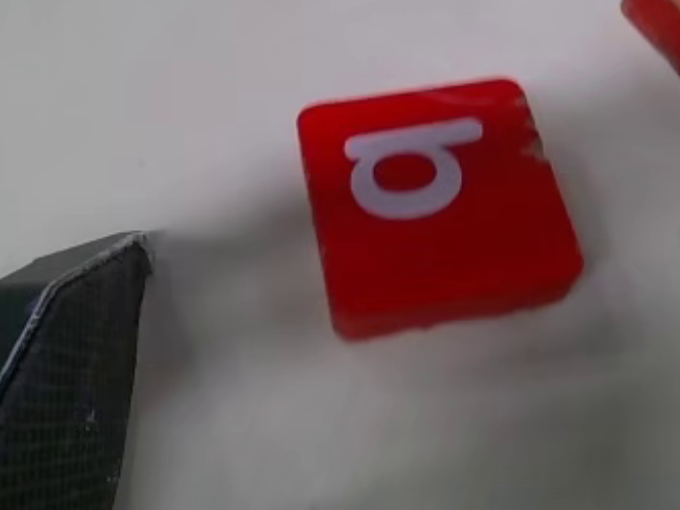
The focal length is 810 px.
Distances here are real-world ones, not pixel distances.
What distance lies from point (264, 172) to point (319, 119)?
12mm

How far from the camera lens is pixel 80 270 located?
81 millimetres

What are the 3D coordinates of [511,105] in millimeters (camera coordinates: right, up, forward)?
(24, 21, 110)

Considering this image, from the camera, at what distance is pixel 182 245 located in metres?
0.109

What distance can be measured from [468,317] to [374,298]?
1.5 cm

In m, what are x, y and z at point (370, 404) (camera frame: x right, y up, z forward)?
(0.004, -0.018, 0.100)

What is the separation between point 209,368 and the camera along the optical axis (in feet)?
0.333

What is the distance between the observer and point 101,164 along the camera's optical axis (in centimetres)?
11.4

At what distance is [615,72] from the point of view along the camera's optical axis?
0.407ft

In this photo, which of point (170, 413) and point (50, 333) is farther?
point (170, 413)

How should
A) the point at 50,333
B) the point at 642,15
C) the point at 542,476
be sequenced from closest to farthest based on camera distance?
the point at 50,333, the point at 542,476, the point at 642,15

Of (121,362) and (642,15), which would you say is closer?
(121,362)

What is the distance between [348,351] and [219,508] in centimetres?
2.4

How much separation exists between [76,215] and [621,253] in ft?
0.245

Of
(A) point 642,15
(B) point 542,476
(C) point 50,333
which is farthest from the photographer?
(A) point 642,15

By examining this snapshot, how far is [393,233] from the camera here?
101 millimetres

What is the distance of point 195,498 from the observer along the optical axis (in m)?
0.095

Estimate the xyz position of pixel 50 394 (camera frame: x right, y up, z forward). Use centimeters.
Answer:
(-2.5, -1.2, 7.1)

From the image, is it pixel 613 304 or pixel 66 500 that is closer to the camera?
pixel 66 500

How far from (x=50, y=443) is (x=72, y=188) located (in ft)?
0.162

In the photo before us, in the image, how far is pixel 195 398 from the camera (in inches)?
3.92

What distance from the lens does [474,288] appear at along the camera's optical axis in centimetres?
9.9

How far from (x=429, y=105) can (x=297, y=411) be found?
0.146ft
